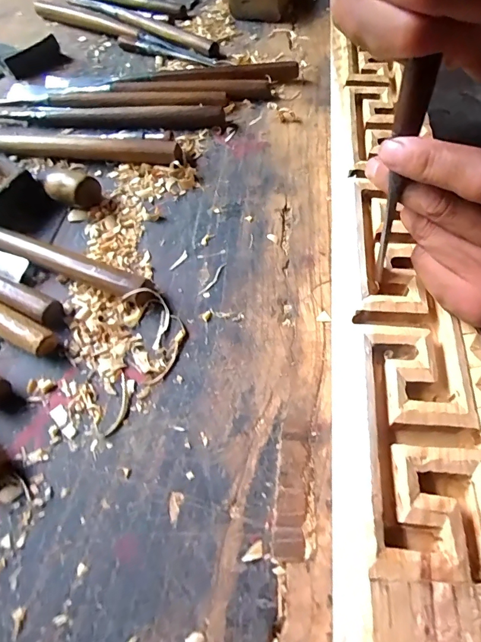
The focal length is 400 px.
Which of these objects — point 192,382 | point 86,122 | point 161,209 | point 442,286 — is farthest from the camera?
point 86,122

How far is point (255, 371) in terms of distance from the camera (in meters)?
0.250

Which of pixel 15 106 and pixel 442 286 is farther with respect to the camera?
pixel 15 106

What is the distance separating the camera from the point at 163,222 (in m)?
0.317

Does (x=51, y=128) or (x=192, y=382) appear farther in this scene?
(x=51, y=128)

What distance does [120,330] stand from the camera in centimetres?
27.4

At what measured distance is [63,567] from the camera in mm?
220

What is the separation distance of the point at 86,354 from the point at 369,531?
0.186 metres

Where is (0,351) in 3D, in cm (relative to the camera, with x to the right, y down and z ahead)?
(-14.8, 1.5, 28.1)

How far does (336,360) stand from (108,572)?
150 millimetres

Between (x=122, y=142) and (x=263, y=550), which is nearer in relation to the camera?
(x=263, y=550)

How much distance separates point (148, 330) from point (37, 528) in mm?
111

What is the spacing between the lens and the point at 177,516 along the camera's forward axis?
0.222m

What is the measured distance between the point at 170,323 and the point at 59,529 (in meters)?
0.116

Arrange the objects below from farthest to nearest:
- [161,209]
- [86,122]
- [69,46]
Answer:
[69,46]
[86,122]
[161,209]

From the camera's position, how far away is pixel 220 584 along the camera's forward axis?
8.14 inches

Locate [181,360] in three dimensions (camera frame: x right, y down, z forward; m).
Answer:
(-0.034, 0.021, 0.259)

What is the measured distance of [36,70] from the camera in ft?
1.401

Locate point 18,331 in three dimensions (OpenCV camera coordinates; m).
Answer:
(-0.130, 0.003, 0.263)

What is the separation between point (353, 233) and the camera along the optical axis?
0.260m

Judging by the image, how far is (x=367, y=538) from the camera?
180 millimetres

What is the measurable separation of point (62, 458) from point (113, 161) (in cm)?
23.7

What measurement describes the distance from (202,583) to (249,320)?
0.440 feet
